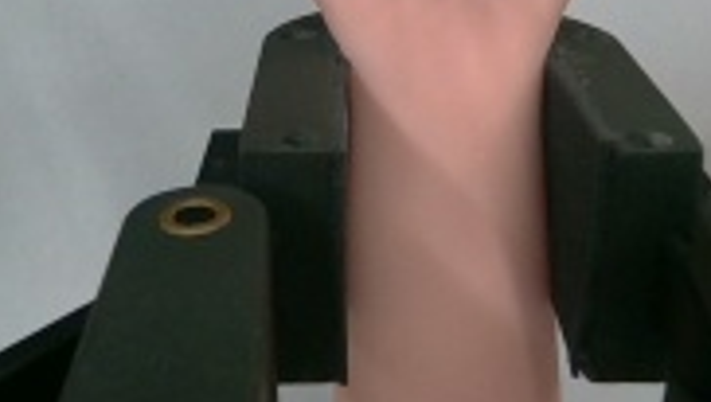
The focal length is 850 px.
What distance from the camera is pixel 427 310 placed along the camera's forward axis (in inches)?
3.35

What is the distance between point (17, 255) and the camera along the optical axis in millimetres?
217

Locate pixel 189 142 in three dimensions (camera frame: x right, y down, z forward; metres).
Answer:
(-0.045, -0.016, 0.231)

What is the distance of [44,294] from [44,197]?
3.0 centimetres

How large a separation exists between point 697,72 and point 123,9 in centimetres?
17.2

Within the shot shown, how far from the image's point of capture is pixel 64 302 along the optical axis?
0.208 meters

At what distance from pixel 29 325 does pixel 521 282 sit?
153 millimetres

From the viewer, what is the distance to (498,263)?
86 mm

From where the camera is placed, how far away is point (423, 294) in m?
0.085

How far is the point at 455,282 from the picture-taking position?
85mm

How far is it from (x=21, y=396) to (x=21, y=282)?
0.153m

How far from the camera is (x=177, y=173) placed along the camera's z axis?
0.739 feet

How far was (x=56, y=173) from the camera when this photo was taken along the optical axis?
0.757 feet

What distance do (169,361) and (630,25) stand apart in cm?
20.7

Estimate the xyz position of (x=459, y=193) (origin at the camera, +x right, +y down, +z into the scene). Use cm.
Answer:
(1.0, -0.1, 8.3)

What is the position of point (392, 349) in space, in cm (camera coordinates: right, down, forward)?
(0.4, 1.4, 8.5)

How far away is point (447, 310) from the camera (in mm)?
85
